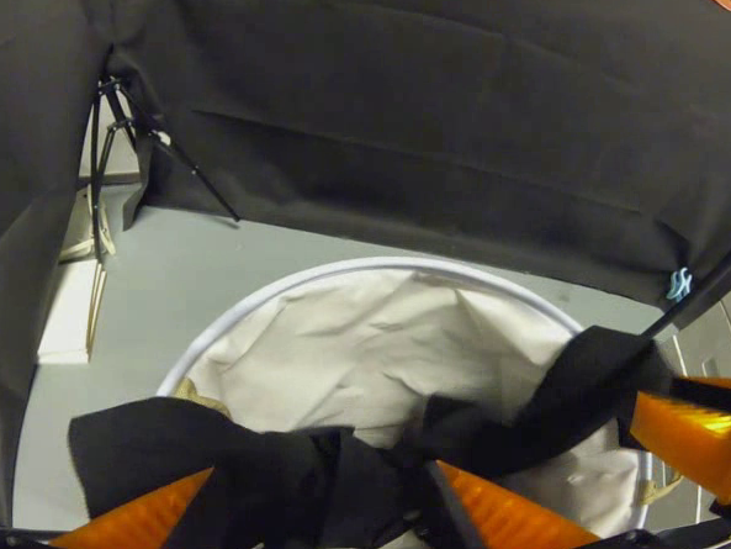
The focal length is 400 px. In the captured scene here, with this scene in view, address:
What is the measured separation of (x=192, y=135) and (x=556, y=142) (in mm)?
796

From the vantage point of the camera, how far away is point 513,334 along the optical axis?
33.0 cm

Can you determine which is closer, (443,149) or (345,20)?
(345,20)

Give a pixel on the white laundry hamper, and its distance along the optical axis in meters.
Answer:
(374, 349), 0.414 meters

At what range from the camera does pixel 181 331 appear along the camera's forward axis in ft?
2.300

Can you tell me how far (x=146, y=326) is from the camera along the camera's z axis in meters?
0.689

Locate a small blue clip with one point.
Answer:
(682, 284)

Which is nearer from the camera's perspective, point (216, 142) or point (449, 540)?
point (449, 540)

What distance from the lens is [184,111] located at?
74.1cm

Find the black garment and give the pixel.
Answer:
[287, 473]

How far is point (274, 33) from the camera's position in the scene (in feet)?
2.046

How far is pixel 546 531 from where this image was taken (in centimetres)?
8.7

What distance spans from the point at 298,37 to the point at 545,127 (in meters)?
0.534

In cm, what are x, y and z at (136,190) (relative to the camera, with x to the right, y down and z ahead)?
(-59.1, -26.4, 88.9)

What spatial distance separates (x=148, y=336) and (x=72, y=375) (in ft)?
0.621

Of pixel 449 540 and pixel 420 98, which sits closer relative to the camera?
pixel 449 540

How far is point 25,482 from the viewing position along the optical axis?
42.2cm

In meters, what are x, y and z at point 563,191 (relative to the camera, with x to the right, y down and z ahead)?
(0.458, -0.221, 0.809)

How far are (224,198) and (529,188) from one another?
71.1 cm

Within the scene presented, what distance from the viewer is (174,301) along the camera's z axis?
0.737 meters
